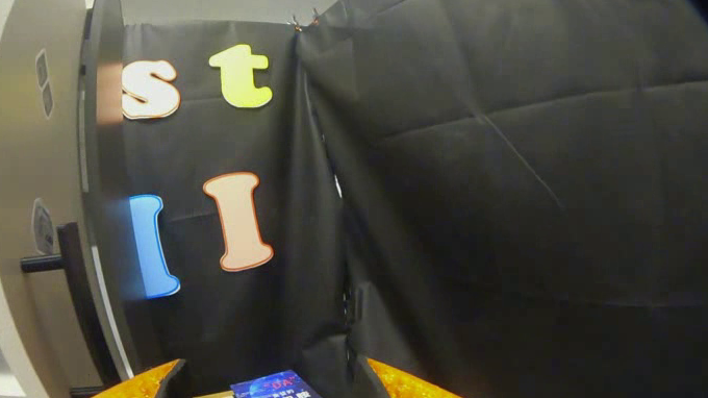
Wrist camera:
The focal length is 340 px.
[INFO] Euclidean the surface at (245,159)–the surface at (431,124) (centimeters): 56
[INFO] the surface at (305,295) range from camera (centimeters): 101
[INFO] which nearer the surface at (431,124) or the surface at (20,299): surface at (20,299)
